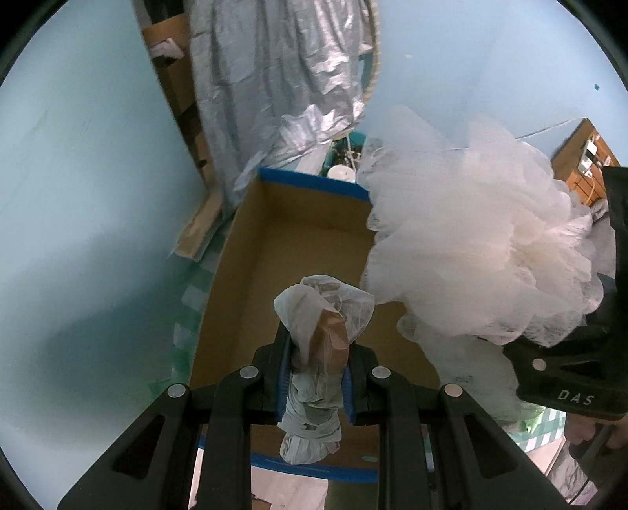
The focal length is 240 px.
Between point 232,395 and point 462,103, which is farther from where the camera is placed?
point 462,103

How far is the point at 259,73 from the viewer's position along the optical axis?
24.8cm

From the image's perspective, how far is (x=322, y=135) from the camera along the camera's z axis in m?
0.43

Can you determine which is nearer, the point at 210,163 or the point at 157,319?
the point at 157,319

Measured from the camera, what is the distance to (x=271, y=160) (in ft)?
1.32

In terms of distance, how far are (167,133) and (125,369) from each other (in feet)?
0.97

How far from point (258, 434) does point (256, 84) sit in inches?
17.54

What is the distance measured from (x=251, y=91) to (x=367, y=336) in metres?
0.36

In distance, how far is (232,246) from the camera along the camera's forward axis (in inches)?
9.24

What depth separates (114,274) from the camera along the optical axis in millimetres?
194

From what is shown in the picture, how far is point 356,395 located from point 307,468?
0.17 metres

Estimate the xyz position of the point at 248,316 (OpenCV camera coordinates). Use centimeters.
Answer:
(-8.3, 7.0, 30.3)

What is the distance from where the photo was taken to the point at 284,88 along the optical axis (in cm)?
32.5

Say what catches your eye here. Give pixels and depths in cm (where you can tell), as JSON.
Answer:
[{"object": "silver-grey cover", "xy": [283, 79], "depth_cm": 30.8}, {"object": "pouf", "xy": [483, 243]}]

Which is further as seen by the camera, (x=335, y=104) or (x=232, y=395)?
(x=335, y=104)

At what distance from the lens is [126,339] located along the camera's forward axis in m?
0.22

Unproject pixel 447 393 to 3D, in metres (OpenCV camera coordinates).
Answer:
(0.044, 0.042, 0.061)

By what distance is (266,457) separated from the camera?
0.541 feet
